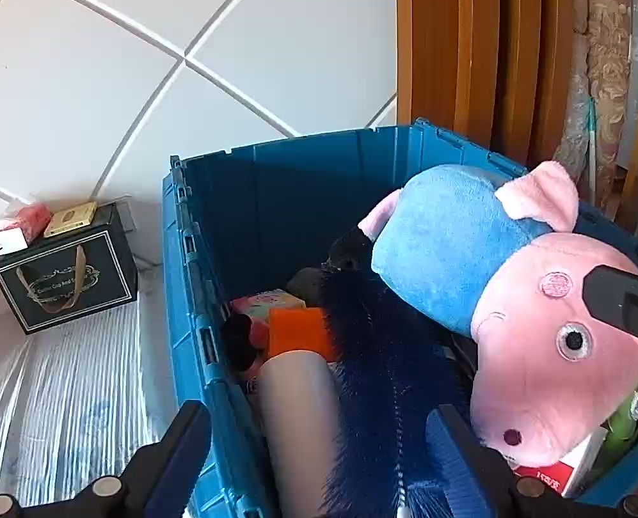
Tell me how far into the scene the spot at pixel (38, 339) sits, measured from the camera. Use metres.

Measured from the camera, the spot at pixel (38, 339) is 0.660 m away.

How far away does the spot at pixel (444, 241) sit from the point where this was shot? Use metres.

Relative to the camera, the spot at pixel (444, 241) sits at a depth of 0.190 m.

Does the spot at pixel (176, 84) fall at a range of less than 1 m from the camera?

Yes.

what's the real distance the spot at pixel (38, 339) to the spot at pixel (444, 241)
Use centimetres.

The distance from the spot at pixel (38, 339) to the spot at pixel (444, 241) is 82.5 cm.

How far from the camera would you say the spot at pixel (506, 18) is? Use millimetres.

The estimated depth of the spot at pixel (506, 18) from the camera is 695 mm.

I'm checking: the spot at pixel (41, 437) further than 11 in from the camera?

Yes.

